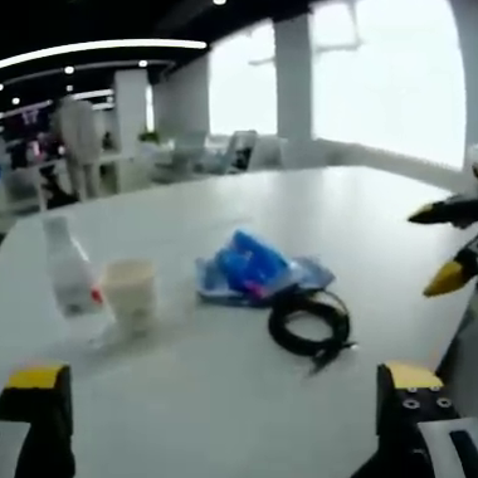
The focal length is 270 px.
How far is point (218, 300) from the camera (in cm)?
40.3
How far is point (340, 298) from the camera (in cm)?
38.9
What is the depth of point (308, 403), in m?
0.233
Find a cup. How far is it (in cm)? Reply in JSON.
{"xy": [127, 279], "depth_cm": 30.7}
